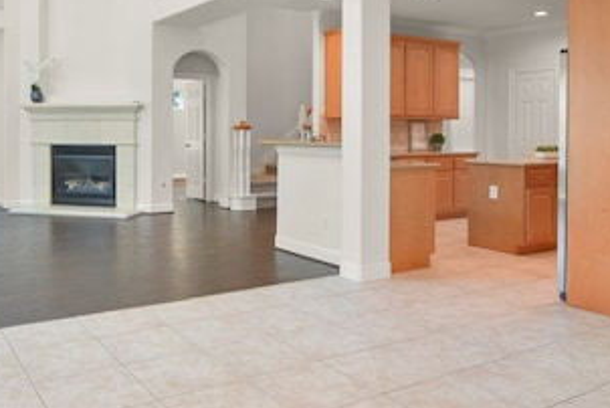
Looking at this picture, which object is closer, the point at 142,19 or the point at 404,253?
the point at 404,253

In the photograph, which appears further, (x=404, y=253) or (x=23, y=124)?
(x=23, y=124)

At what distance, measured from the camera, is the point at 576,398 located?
9.51 feet

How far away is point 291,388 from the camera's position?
9.29 ft

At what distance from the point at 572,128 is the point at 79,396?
3.52m

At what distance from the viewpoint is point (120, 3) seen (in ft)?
26.7

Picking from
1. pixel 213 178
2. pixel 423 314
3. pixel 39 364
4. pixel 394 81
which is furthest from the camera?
pixel 213 178

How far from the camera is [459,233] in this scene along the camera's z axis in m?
7.15

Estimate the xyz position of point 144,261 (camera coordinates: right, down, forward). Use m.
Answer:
(-1.47, 0.50, 5.26)

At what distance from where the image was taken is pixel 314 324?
3.74 meters

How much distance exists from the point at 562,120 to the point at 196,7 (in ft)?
14.7

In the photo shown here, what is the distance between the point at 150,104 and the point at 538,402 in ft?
21.4

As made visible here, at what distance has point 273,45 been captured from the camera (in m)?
10.1

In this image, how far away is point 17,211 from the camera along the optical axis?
26.4ft

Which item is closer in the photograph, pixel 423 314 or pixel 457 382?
pixel 457 382

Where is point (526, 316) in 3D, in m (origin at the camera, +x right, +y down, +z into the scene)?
(1.37, 0.68, 4.09)

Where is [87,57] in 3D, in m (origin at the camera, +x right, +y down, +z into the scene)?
(-3.26, -2.19, 8.25)

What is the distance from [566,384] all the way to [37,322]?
2.89m

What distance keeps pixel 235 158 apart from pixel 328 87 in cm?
195

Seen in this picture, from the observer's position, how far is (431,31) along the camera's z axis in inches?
328

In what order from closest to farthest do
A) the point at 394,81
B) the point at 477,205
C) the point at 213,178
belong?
the point at 477,205 → the point at 394,81 → the point at 213,178

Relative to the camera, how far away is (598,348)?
3.57m

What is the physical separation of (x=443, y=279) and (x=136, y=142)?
192 inches
